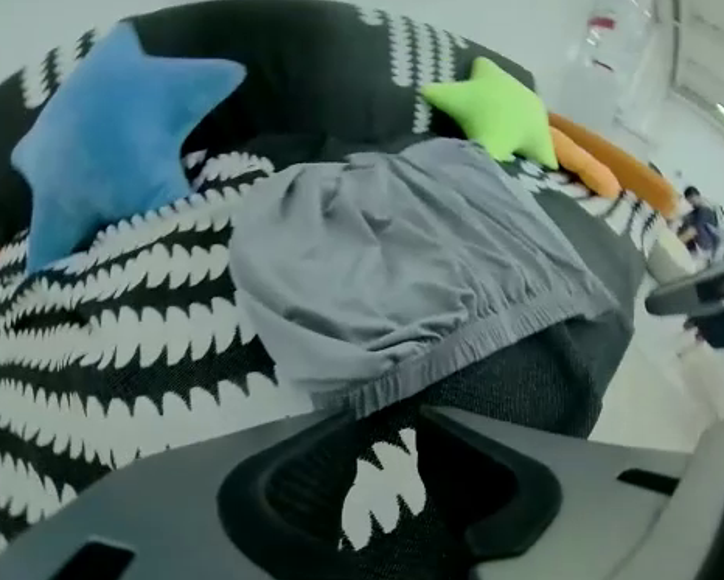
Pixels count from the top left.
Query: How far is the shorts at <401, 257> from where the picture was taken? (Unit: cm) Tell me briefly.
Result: 15.4 cm or so.
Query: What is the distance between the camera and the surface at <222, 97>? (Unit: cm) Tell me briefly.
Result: Roughly 23.8 cm from the viewpoint.
